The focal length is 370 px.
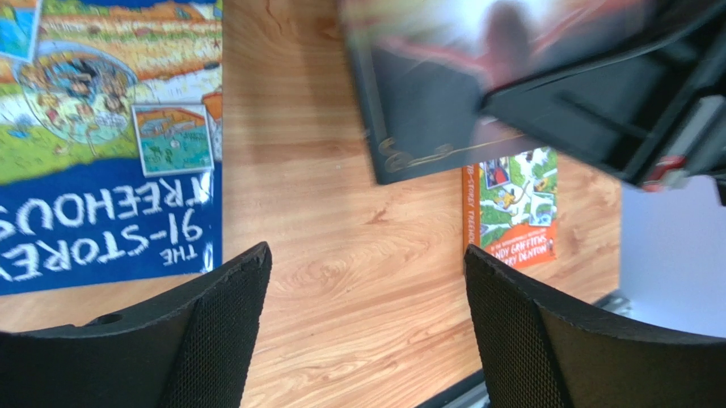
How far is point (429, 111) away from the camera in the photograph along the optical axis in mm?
186

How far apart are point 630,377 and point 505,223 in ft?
1.165

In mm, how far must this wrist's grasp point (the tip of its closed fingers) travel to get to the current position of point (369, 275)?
184

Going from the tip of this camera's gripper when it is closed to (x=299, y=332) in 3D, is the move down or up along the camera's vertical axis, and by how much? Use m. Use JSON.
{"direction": "down", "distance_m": 0.081}

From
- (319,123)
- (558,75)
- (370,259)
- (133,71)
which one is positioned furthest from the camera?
(370,259)

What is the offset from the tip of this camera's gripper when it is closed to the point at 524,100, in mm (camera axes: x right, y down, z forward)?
(76, -71, 28)

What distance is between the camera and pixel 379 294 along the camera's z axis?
1.105ft

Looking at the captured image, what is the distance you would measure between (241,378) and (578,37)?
0.206 m

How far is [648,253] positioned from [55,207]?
780 millimetres

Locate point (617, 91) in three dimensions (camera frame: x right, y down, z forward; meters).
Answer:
(0.121, -0.056, 0.176)

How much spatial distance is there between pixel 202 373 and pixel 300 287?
0.203 metres

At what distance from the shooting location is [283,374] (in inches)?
11.36

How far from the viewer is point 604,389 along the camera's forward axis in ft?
0.200

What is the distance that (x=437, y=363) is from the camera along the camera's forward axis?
388 millimetres

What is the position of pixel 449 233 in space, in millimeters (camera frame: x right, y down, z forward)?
(84, 27, 383)

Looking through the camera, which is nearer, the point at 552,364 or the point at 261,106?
the point at 552,364

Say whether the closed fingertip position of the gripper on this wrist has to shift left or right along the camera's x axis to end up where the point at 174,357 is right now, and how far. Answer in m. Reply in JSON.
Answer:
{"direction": "left", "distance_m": 0.040}

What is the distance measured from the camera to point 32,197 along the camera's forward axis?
0.177m

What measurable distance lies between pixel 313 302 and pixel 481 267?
0.650 feet

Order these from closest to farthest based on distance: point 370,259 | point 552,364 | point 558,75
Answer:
1. point 552,364
2. point 558,75
3. point 370,259

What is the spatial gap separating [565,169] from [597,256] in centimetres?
17.8

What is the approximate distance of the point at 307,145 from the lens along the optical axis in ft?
0.935

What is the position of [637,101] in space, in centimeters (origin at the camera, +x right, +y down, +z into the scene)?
(13.2, -5.2, 17.8)

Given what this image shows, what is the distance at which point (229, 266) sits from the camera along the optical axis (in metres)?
0.118

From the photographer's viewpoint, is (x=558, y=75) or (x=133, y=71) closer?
(x=558, y=75)

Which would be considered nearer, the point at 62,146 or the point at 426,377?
the point at 62,146

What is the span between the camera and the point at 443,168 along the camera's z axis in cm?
19.5
